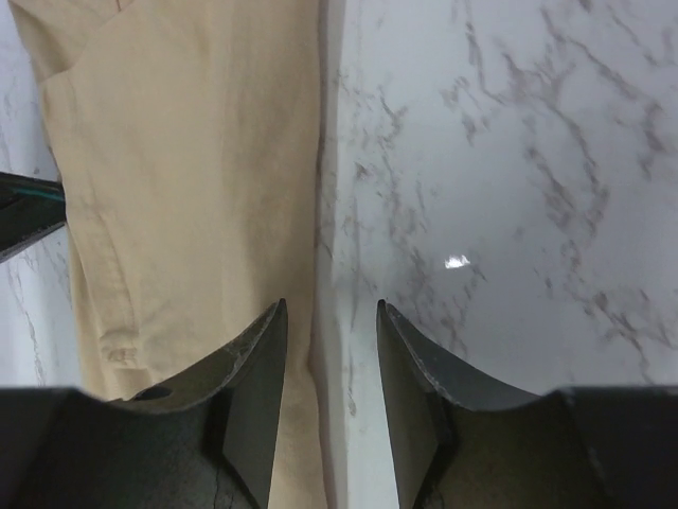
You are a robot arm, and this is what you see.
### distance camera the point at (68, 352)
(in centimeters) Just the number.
32

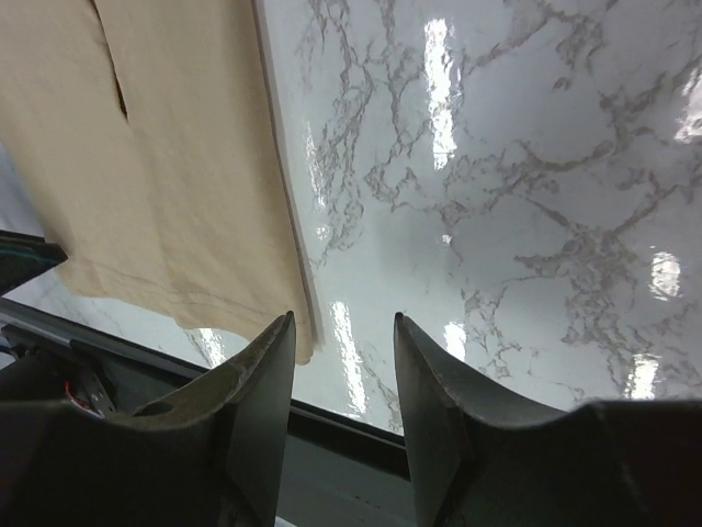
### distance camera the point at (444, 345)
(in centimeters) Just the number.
18

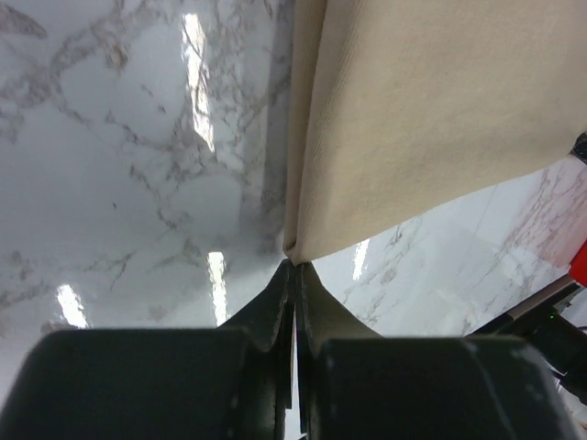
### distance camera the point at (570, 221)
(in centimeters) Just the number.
36

